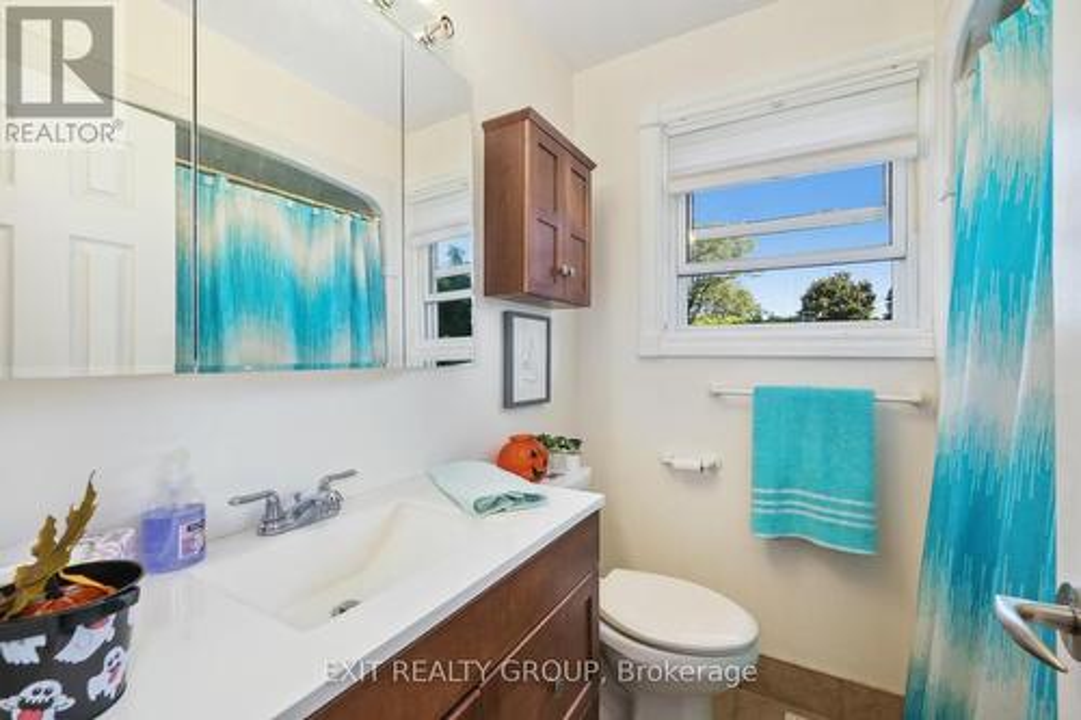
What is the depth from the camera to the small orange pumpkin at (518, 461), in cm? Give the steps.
Opposite edges: (495, 457), (548, 457)
Actual size across the line of sight ~ 16.5 cm
Size in the image = 548 - 495 = 53 px
Focal length ~ 480 px
Distance = focal length * actual size / size in the image = 480 * 16.5 / 53 = 149.4 cm
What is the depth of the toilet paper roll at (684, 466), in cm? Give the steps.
Opposite edges: (666, 463), (703, 465)
Actual size across the line of sight ~ 13.7 cm
Size in the image = sqrt((703 - 666)**2 + (465 - 463)**2) = 37 px
Distance = focal length * actual size / size in the image = 480 * 13.7 / 37 = 177.7 cm
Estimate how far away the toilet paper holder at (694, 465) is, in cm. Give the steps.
Opposite edges: (662, 464), (721, 464)
Actual size across the line of sight ~ 21.8 cm
Size in the image = 721 - 662 = 59 px
Distance = focal length * actual size / size in the image = 480 * 21.8 / 59 = 177.4 cm
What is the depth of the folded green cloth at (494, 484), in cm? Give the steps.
Opposite edges: (442, 464), (534, 507)
Actual size across the line of sight ~ 23.9 cm
Size in the image = sqrt((534 - 442)**2 + (507 - 464)**2) = 102 px
Distance = focal length * actual size / size in the image = 480 * 23.9 / 102 = 112.5 cm
